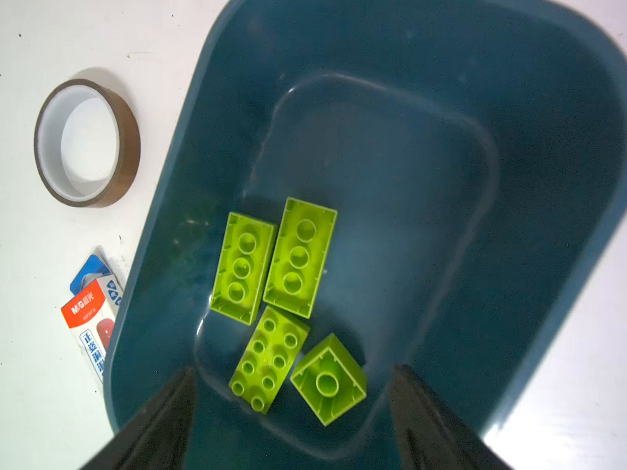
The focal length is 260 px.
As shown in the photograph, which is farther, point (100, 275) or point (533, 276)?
point (100, 275)

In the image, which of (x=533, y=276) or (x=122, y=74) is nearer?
(x=533, y=276)

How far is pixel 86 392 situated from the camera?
0.22 m

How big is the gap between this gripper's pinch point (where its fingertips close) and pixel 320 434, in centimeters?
11.3

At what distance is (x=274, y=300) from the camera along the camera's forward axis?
0.547 ft

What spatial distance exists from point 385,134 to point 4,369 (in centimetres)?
40.3

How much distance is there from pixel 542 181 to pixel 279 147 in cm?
13.4

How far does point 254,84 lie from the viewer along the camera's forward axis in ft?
0.46

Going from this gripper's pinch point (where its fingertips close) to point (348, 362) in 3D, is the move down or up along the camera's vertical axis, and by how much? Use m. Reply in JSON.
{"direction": "down", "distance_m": 0.020}

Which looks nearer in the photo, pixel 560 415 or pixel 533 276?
pixel 533 276

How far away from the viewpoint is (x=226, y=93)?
12.7cm

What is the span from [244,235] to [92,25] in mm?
211

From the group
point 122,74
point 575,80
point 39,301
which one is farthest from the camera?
point 39,301

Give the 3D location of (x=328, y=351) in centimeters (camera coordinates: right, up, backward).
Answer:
(0.8, -6.5, -15.9)

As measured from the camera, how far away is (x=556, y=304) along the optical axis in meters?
0.09

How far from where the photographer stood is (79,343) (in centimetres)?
20.1

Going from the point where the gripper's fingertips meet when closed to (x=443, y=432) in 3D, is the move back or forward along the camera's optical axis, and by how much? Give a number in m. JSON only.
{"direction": "back", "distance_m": 0.027}

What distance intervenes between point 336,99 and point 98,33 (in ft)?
0.67

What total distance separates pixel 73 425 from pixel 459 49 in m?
0.39

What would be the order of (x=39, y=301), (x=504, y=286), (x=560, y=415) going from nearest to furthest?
1. (x=504, y=286)
2. (x=560, y=415)
3. (x=39, y=301)

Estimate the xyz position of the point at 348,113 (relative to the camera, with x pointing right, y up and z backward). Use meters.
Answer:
(0.021, 0.069, -0.162)

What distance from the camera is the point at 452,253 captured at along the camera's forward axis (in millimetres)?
157

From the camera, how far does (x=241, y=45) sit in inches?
4.71

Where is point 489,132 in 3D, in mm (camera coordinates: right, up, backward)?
(90, 50, -143)

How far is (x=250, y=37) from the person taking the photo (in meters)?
0.12

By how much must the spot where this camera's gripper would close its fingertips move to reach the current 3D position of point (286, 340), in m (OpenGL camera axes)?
(-0.010, -0.013, -0.075)

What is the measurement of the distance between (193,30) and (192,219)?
138 mm
